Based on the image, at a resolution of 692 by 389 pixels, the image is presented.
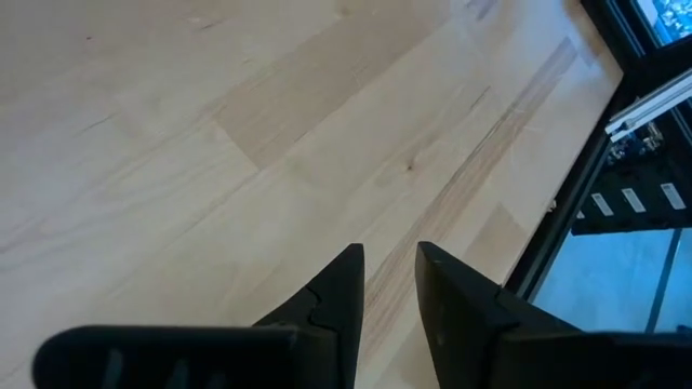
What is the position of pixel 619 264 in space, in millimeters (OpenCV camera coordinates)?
(1651, 399, 2116)

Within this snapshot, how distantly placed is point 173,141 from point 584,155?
384mm

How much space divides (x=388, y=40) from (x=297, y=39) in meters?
0.074

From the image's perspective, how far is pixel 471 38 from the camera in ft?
1.009

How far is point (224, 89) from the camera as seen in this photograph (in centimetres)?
19.8

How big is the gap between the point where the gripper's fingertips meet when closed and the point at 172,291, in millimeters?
116

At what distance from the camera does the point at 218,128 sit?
0.193 metres

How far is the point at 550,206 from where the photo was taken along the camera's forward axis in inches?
12.91

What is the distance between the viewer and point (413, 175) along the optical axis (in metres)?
0.252

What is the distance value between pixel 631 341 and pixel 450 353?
0.112ft

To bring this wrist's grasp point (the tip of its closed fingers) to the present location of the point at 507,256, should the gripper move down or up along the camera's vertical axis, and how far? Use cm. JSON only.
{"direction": "down", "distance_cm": 2.8}

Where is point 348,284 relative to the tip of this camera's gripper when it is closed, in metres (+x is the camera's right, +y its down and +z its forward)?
(-0.010, -0.001, -0.034)

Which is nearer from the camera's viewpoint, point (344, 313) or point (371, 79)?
point (344, 313)

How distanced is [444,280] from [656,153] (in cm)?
55.0

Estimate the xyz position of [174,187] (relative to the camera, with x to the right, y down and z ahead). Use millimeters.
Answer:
(-89, -6, 178)

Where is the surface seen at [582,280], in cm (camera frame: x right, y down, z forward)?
(128.4, 44.9, 190.8)

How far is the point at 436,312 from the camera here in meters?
0.070

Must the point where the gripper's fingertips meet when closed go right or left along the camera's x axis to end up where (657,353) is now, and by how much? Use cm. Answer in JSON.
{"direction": "right", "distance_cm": 2.0}

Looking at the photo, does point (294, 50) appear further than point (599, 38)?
No

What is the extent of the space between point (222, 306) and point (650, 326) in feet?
9.382

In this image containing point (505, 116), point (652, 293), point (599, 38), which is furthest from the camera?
point (652, 293)

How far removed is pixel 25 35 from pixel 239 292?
15.6 centimetres

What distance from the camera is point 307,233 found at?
20.7 cm

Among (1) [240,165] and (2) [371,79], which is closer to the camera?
(1) [240,165]

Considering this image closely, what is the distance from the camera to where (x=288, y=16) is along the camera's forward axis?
0.225 metres

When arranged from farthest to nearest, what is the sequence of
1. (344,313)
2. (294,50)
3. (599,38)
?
(599,38), (294,50), (344,313)

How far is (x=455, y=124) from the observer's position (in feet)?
0.921
